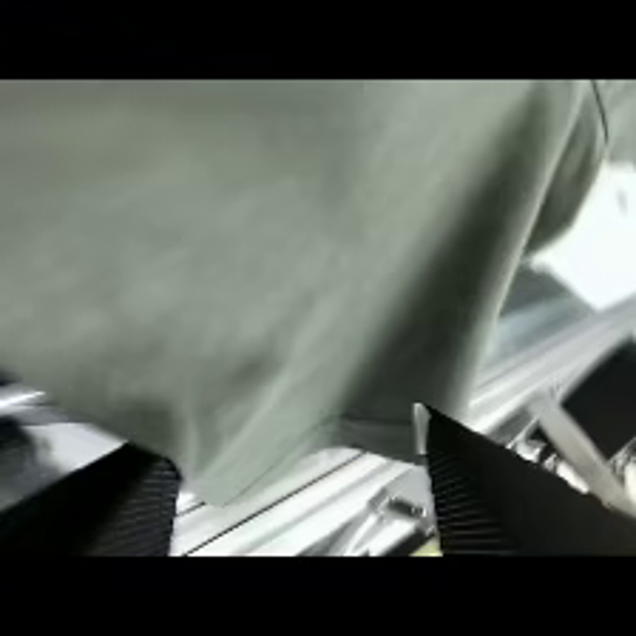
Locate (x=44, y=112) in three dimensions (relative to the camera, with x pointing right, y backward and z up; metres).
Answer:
(-0.037, -0.099, 0.031)

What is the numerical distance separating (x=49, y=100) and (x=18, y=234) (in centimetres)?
2.5

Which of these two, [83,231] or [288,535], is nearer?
[83,231]

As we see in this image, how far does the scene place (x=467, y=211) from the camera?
0.686ft

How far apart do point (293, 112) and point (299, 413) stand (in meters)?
0.138

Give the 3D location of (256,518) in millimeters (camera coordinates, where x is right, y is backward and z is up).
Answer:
(-18, -317, -89)

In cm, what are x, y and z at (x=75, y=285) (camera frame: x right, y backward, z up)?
(-4.2, -12.9, 0.8)

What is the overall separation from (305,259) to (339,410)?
10.9cm

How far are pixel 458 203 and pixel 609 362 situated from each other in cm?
49.0

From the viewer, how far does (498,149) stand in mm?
192

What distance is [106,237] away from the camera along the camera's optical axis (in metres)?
0.125

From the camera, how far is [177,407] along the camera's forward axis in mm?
187

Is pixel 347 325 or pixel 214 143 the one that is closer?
pixel 214 143

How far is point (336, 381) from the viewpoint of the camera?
0.249 metres

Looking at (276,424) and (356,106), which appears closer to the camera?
(356,106)

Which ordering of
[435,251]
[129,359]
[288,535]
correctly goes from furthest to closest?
[288,535]
[435,251]
[129,359]

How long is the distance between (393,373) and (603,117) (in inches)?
4.42

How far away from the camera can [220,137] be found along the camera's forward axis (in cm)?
12.4

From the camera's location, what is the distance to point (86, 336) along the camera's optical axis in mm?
142

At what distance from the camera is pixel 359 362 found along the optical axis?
247 mm

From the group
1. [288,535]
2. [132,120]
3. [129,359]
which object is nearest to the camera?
[132,120]

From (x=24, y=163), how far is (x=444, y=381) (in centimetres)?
17.7

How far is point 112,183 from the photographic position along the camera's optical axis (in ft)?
0.381
